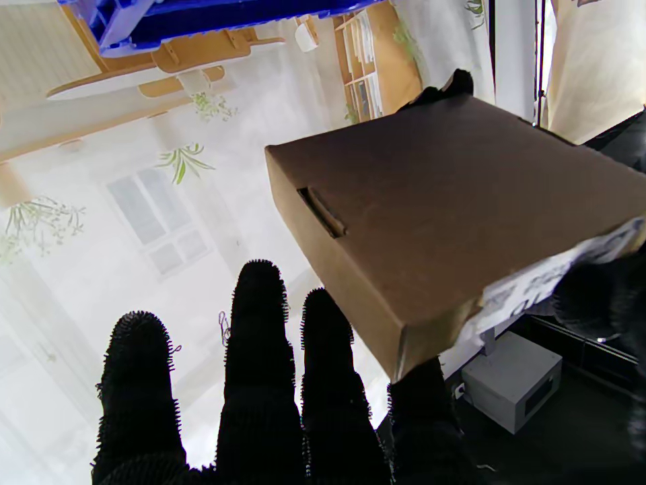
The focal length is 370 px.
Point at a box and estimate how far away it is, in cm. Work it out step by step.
Location: (511, 376)
Edge pixels: (480, 410), (540, 346)
Apparent size = √((540 - 480)² + (410 - 346)²) = 88 px
Physical size ≈ 55.2 cm
Depth = focal length × physical size / apparent size = 370 × 55.2 / 88 = 232.1 cm
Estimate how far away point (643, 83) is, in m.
2.797
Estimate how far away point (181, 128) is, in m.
0.568
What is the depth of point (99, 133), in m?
0.497
